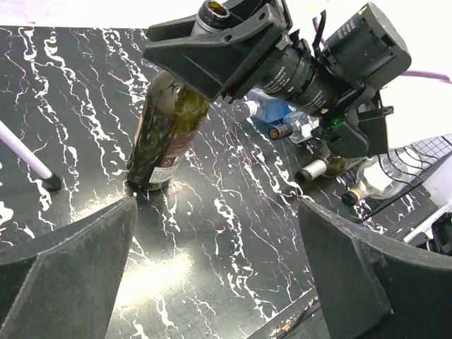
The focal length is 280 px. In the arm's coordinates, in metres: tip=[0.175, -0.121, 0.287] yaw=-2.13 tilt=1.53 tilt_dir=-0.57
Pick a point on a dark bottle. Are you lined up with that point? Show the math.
Dark bottle: pixel (328, 165)
Where the gripper would land, going straight down: (145, 307)
Error right in the picture ≈ 0.300 m
Error up in the picture ≈ 0.265 m
Picture right, in the arm's axes = (cos(yaw), sin(yaw)) = (cos(-2.13), sin(-2.13)) = (-0.531, -0.848)
Picture up, in the arm's axes = (-sin(yaw), cos(yaw)) = (0.848, -0.531)
Move = error right × picture right + error up × picture up = 0.300 × (-0.531, -0.848) + 0.265 × (0.848, -0.531) = (0.065, -0.395) m
New position = tip + move = (0.175, -0.121) + (0.065, -0.395) = (0.240, -0.516) m
Distance to move = √(0.065² + (-0.395)²) = 0.400 m
Lined up (within 0.02 m)? 0.400 ≥ 0.02, so no
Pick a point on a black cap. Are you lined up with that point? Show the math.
Black cap: pixel (304, 176)
Where the gripper would land, going straight down: (145, 307)
Error right in the picture ≈ 0.234 m
Error up in the picture ≈ 0.221 m
Picture right, in the arm's axes = (cos(yaw), sin(yaw)) = (cos(-2.13), sin(-2.13)) = (-0.531, -0.848)
Picture up, in the arm's axes = (-sin(yaw), cos(yaw)) = (0.848, -0.531)
Move = error right × picture right + error up × picture up = 0.234 × (-0.531, -0.848) + 0.221 × (0.848, -0.531) = (0.063, -0.316) m
New position = tip + move = (0.175, -0.121) + (0.063, -0.316) = (0.238, -0.437) m
Distance to move = √(0.063² + (-0.316)²) = 0.322 m
Lined up (within 0.02 m)? 0.322 ≥ 0.02, so no
